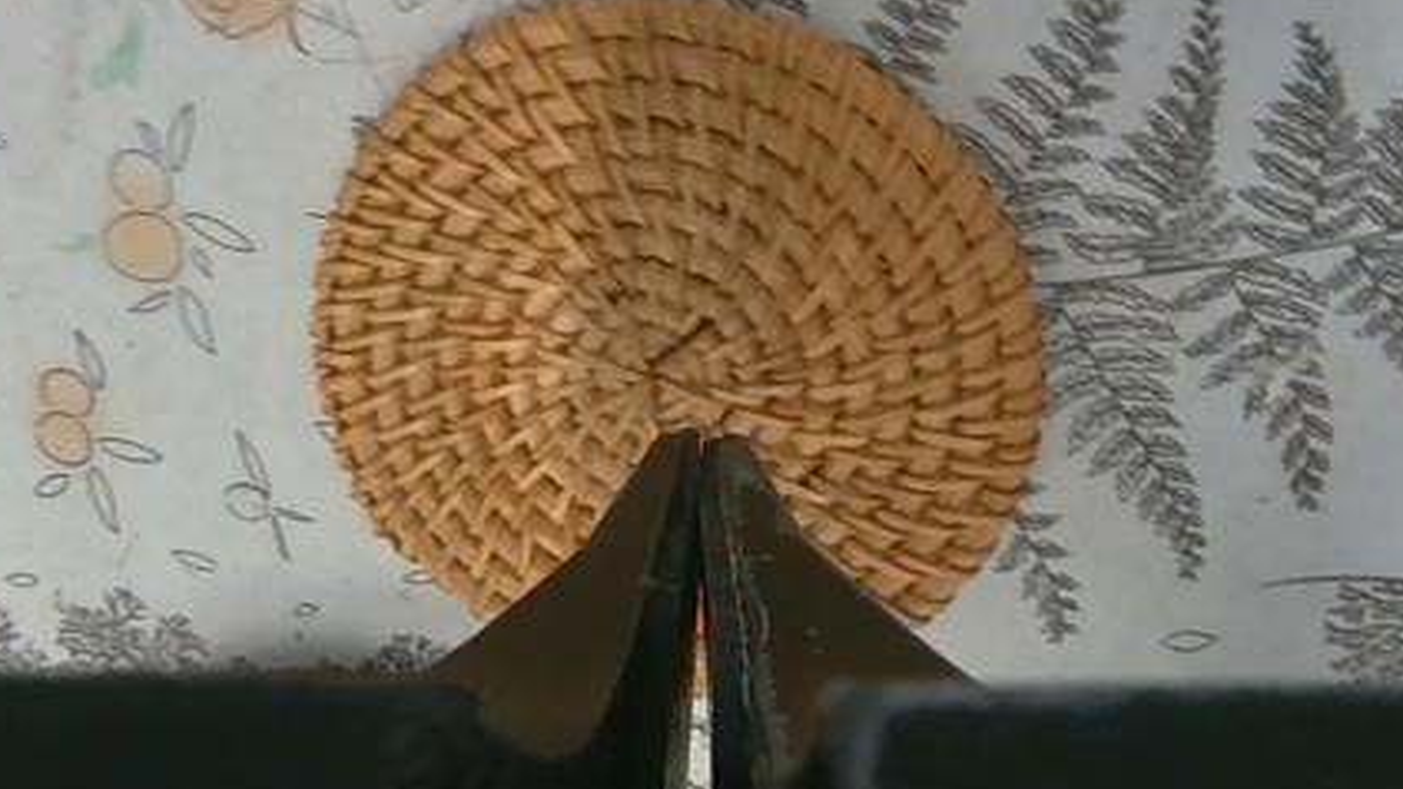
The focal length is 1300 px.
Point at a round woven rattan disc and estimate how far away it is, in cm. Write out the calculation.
Position in the image: (641, 217)
Edges: (316, 304), (1036, 310)
Apparent size = sqrt((1036 - 316)^2 + (310 - 304)^2) = 720 px
Actual size ≈ 9.7 cm
Depth = focal length * actual size / apparent size = 1300 * 9.7 / 720 = 17.5 cm
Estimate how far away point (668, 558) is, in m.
0.10
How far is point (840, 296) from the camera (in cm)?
16.6
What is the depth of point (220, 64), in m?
0.18
